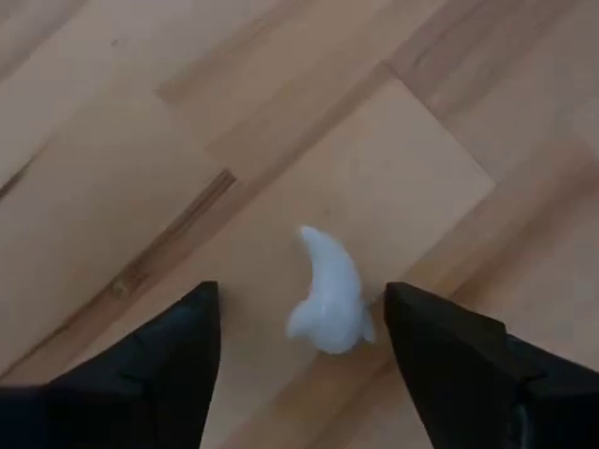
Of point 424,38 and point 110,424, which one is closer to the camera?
point 110,424

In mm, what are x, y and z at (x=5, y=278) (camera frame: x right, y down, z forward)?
(-80, 15, 105)

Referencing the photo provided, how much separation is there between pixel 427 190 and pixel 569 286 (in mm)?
48

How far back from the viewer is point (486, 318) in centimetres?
8.3

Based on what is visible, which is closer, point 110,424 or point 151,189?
point 110,424

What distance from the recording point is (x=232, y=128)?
11.0 cm

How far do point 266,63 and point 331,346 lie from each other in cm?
7.8

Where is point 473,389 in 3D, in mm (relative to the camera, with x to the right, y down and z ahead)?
(29, 28, 70)

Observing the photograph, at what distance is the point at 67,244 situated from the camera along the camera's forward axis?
4.18 inches

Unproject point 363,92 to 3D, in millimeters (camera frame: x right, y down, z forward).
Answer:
(17, -36, 112)

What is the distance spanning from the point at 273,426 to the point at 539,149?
0.106 m

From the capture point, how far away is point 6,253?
0.105m

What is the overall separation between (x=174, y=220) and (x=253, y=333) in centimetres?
3.8

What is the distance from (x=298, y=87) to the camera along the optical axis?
0.364 ft

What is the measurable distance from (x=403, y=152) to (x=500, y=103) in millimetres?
30

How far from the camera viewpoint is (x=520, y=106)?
0.380 feet

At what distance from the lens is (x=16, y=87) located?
4.14 inches

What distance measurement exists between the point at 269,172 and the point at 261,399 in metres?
0.062

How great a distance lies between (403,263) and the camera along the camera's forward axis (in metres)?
0.113

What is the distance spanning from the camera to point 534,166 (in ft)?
0.381
